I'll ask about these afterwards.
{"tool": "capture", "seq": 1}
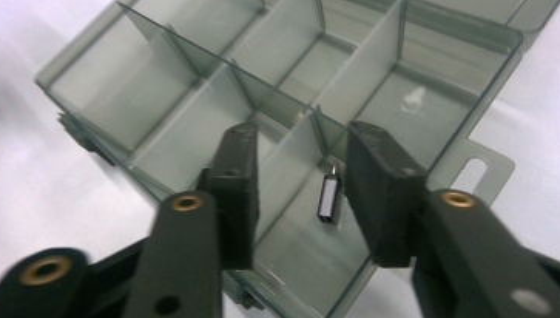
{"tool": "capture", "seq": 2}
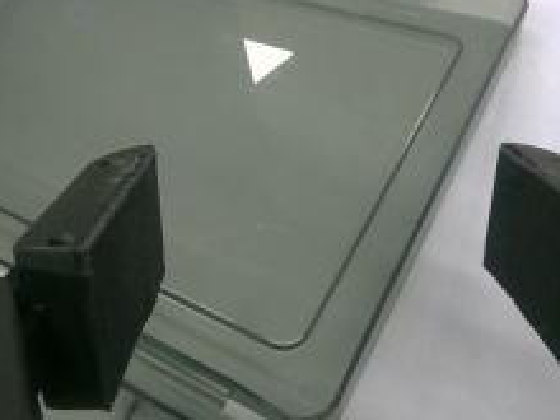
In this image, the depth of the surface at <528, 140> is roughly 0.149 metres.
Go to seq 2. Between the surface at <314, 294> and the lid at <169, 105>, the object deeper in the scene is the lid at <169, 105>.
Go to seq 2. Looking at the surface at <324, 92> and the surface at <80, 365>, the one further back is the surface at <324, 92>.
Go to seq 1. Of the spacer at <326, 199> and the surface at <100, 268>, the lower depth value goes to the surface at <100, 268>.
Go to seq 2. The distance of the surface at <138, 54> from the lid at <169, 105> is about 0.028 metres.
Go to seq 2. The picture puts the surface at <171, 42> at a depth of 0.193 metres.
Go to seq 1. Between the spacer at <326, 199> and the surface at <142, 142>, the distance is 0.119 metres.
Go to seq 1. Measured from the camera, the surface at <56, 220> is 0.192 metres away.
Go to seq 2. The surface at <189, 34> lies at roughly 0.193 metres from the camera.
